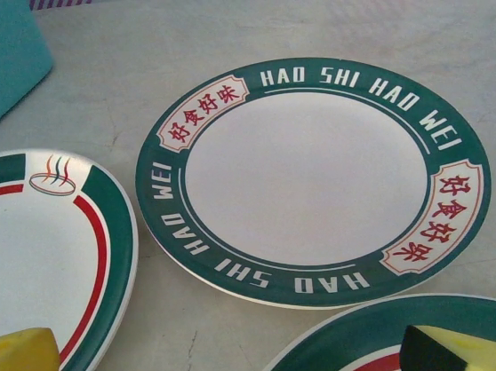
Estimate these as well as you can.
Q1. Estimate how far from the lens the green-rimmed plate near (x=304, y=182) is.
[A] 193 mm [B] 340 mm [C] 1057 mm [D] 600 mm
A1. A

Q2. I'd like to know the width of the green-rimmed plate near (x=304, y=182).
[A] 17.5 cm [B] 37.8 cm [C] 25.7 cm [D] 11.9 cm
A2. A

